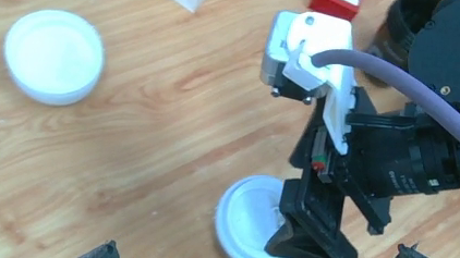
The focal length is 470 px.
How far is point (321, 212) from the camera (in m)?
0.29
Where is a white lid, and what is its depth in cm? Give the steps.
Position in the image: (53, 50)
Endpoints: (54, 10), (54, 105)
Span in pixels = 105 - 10 = 95 px
Actual span: about 9.7 cm
Distance = focal length * actual span / span in pixels = 470 * 9.7 / 95 = 48.0 cm
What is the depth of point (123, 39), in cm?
55.5
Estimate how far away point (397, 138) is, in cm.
28.8
